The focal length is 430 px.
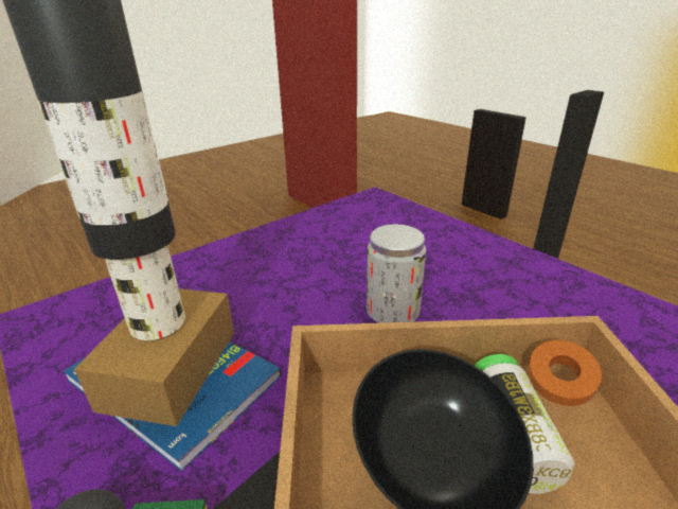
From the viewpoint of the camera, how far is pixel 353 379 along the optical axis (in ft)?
1.878

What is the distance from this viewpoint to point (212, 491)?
447 mm

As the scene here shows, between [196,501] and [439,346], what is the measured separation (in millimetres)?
331

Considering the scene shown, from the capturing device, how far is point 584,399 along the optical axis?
17.99 inches

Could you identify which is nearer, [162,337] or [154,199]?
[154,199]

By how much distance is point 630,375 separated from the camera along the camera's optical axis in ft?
1.597

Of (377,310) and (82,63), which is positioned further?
(377,310)

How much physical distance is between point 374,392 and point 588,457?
0.249 meters

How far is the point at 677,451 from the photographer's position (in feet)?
1.388

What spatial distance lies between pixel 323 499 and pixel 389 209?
28.59 inches

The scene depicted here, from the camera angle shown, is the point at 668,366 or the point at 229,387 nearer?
the point at 229,387

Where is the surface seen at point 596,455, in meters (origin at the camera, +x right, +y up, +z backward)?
(0.282, -0.220, -0.470)

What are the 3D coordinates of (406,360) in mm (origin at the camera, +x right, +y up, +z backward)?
(72, -113, -463)

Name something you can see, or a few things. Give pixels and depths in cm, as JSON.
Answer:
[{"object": "can", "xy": [148, 295], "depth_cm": 48.2}, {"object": "bowl", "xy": [441, 435], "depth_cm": 45.1}, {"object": "box", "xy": [158, 365], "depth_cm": 48.1}]

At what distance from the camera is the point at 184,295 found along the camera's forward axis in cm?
59.8

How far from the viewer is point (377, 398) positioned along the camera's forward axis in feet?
1.469

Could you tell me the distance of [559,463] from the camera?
0.405m

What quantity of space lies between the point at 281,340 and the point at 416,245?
246 millimetres
